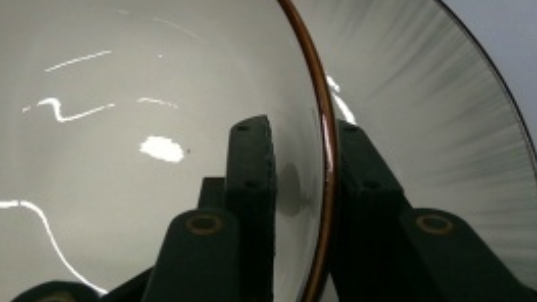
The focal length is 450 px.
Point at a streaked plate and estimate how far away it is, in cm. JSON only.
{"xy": [437, 76], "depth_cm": 12.1}
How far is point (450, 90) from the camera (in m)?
0.12
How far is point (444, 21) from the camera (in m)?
0.12
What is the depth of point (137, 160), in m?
0.13
